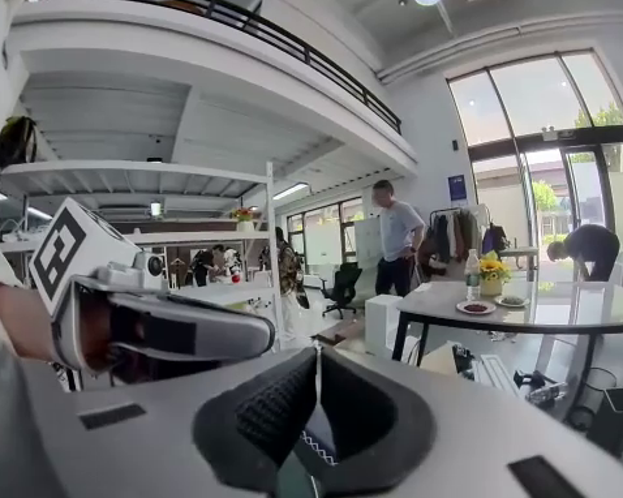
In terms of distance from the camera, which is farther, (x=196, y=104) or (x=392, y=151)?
(x=392, y=151)

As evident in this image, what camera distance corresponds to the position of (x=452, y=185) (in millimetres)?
3117

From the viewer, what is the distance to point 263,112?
205.8 centimetres

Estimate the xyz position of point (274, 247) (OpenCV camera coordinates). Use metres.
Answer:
(-0.282, -0.015, 1.477)

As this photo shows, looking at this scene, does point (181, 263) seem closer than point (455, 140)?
No

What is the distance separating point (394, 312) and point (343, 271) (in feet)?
5.65

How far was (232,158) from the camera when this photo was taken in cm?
302.0

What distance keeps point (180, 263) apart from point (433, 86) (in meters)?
8.04

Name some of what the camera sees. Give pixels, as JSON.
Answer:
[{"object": "table", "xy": [550, 304]}]

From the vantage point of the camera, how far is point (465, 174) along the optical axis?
2925mm

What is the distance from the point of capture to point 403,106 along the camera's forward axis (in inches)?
143.06

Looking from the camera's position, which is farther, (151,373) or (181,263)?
(181,263)

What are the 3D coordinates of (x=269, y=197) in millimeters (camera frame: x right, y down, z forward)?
(-325, -395, 1465)

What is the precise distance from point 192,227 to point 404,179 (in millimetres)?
5962

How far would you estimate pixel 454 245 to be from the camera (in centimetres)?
281.8

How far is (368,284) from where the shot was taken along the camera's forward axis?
3.95 m

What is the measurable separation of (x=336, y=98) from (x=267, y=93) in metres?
0.88

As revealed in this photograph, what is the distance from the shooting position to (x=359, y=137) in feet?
7.48
